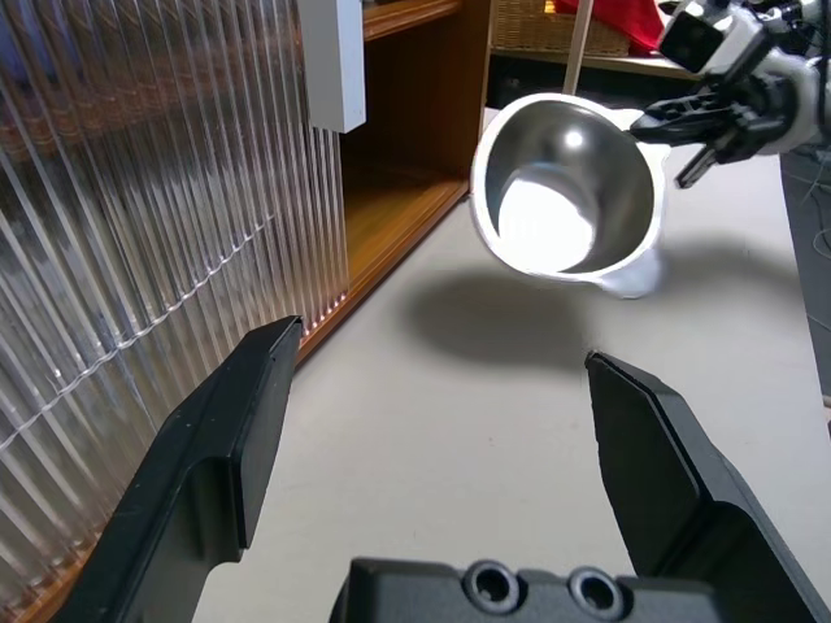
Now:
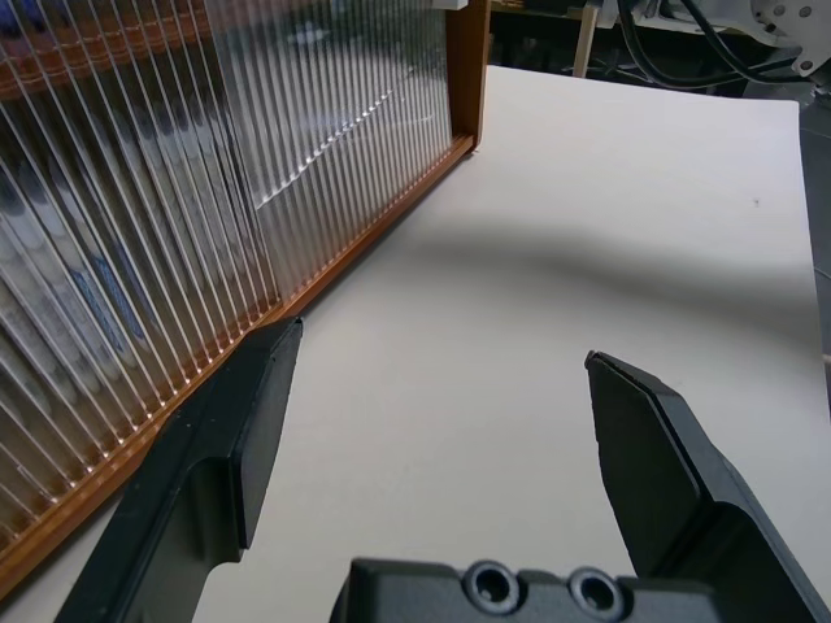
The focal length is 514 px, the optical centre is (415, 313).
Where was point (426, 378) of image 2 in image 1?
[428, 431]
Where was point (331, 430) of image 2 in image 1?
[332, 488]
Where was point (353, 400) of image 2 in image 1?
[354, 455]
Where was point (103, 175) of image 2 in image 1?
[106, 228]
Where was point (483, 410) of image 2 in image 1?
[488, 466]
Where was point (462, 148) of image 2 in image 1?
[457, 193]
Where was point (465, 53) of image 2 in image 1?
[460, 102]
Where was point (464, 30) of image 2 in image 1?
[460, 80]
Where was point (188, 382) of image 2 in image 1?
hidden
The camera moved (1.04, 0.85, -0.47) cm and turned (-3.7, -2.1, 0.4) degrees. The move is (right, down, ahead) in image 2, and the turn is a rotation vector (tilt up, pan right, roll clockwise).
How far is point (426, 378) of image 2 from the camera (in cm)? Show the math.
In image 1: (428, 431)
Lens distortion: small
Without the rotation = (428, 431) rotated by (3.7, 2.1, -0.4) degrees = (447, 397)
Parallax in x = 447 − 426 = 21 px
Pixels from centre = 447 − 415 = 32 px
Depth = (focal length × move right − pixels from centre × move ahead) / parallax = (514 × 1.04 − 32 × (-0.47)) / 21 = (534.56 − (-15.04)) / 21 = 549.6 / 21 = 26.2 cm
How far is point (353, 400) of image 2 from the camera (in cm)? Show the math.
In image 1: (354, 455)
Lens distortion: small
Without the rotation = (354, 455) rotated by (3.7, 2.1, -0.4) degrees = (375, 420)
Parallax in x = 375 − 353 = 22 px
Pixels from centre = 375 − 415 = -40 px
Depth = (focal length × move right − pixels from centre × move ahead) / parallax = (514 × 1.04 − (-40) × (-0.47)) / 22 = (534.56 − 18.8) / 22 = 515.76 / 22 = 23.4 cm
